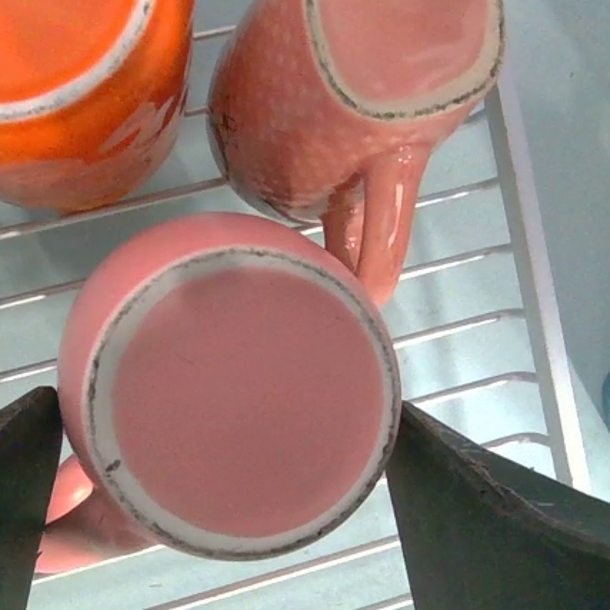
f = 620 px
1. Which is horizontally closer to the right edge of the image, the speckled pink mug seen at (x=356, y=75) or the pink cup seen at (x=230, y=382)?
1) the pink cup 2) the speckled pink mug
2
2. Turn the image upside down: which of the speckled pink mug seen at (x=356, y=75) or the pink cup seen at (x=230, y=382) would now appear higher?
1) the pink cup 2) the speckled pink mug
1
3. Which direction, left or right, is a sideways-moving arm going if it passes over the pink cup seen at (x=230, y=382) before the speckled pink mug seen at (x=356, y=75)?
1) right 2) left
1
